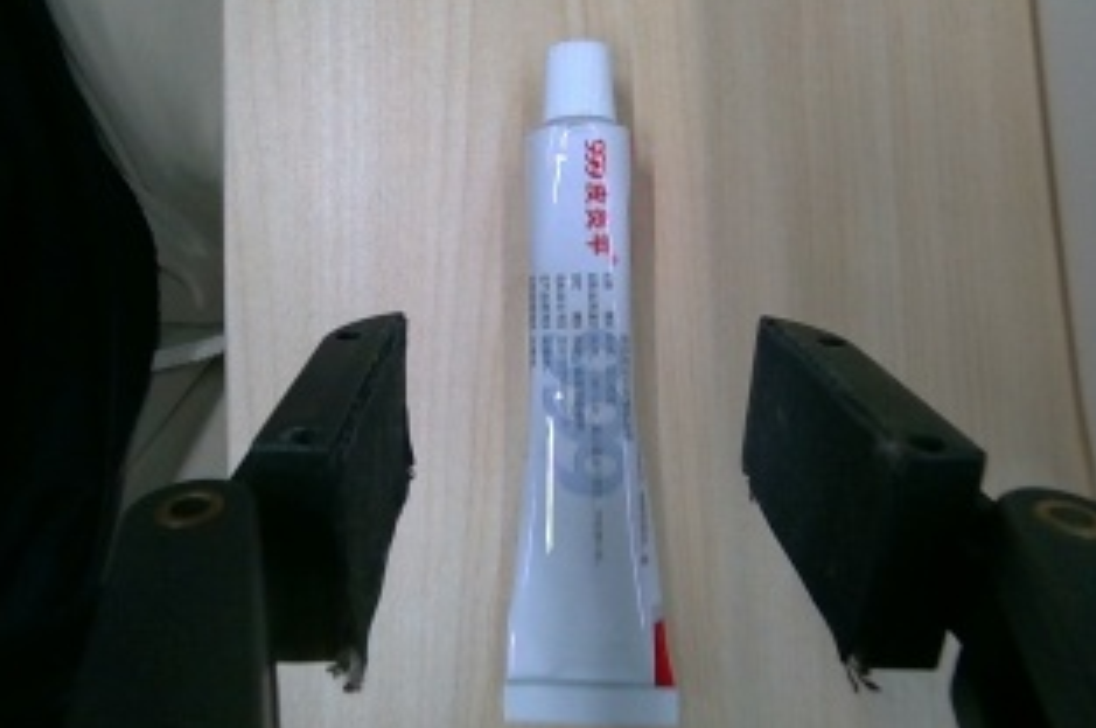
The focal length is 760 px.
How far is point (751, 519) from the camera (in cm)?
15.8
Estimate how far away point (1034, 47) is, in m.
0.159
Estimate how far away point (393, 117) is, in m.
0.173
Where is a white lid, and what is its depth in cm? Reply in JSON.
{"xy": [579, 61], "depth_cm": 15.1}
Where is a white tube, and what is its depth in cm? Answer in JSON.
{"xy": [590, 677], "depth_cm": 15.1}
